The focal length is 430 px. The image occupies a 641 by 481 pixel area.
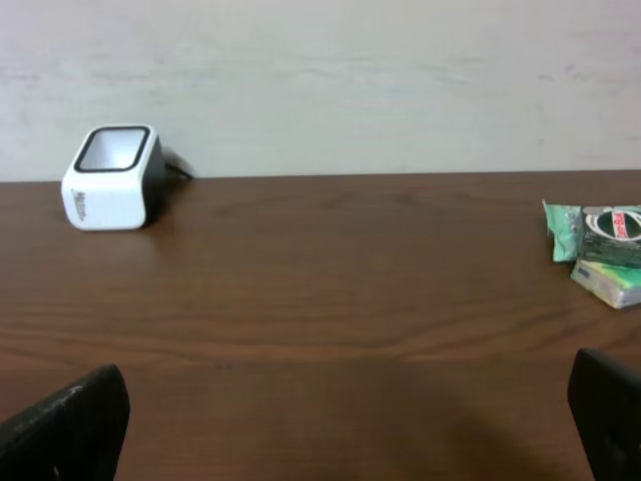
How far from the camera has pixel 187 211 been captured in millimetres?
541

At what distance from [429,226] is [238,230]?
0.217m

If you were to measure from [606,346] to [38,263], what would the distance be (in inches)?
20.76

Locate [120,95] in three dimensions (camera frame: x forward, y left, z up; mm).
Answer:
(571, 260, 189)

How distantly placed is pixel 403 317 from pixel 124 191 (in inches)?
12.83

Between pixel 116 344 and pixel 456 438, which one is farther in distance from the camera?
pixel 116 344

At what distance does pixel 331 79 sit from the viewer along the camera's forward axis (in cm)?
55.5

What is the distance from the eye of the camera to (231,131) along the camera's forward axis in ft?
1.946

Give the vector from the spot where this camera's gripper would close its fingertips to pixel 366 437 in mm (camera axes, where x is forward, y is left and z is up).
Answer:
(174, -25, -88)

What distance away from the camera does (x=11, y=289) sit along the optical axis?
0.414 metres

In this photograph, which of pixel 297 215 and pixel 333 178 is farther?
pixel 333 178

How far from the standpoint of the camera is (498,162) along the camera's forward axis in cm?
60.7

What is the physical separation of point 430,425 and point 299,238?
0.253m

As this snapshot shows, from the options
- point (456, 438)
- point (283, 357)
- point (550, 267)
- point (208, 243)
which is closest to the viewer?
point (456, 438)

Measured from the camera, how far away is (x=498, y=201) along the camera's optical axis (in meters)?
0.539

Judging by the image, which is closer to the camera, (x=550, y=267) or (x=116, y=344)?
(x=116, y=344)

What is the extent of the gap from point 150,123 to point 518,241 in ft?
1.599

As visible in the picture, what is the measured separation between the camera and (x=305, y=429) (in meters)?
0.275

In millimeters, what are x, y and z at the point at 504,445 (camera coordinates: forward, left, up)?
(259, -112, -125)

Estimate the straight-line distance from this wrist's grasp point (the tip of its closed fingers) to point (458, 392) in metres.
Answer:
0.230

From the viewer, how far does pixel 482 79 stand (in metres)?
0.551

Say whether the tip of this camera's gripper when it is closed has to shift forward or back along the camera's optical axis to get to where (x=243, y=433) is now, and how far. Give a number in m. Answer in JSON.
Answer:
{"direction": "forward", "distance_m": 0.180}

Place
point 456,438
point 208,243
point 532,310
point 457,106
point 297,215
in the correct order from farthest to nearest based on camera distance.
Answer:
1. point 457,106
2. point 297,215
3. point 208,243
4. point 532,310
5. point 456,438

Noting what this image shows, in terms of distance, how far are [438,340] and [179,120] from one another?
0.445 metres

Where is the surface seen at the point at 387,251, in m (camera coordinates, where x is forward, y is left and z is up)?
(0.447, -0.070, -0.012)

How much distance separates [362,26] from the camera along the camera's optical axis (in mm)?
522

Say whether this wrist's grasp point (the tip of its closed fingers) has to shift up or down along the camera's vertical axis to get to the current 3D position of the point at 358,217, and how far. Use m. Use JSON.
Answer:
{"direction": "up", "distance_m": 0.062}
